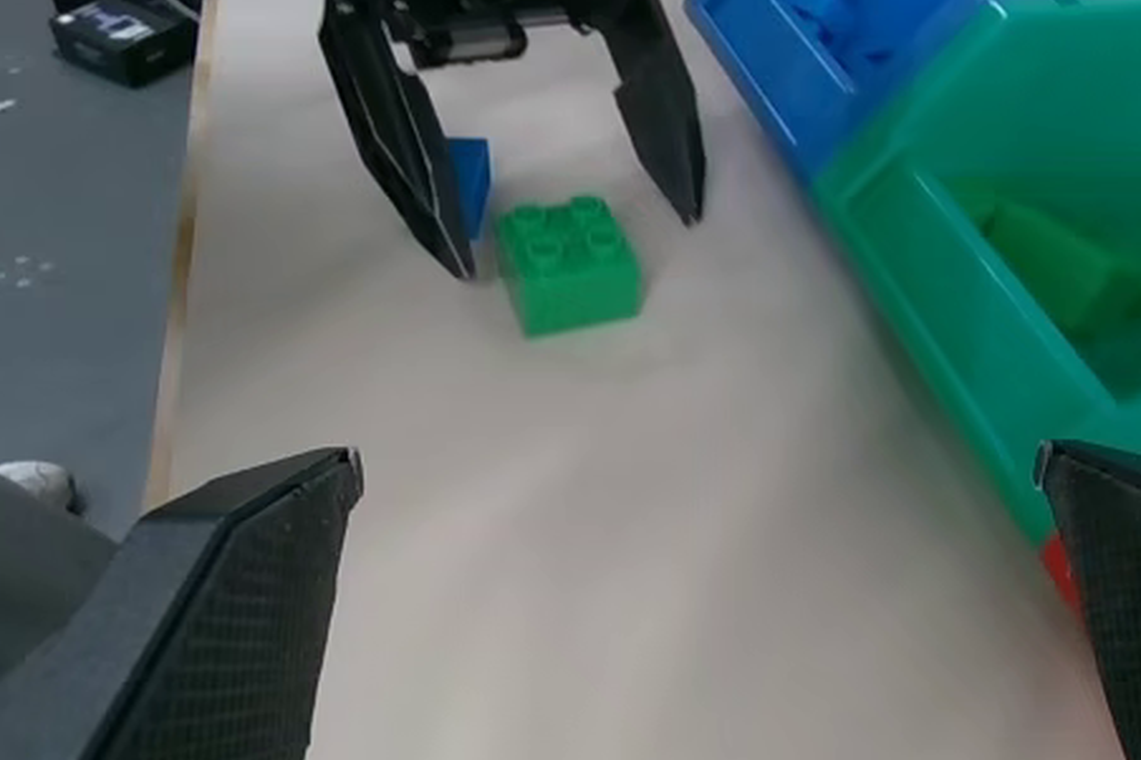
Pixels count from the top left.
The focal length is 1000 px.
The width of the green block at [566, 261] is 3.4 centimeters.
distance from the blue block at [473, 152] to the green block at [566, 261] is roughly 5.0 centimeters
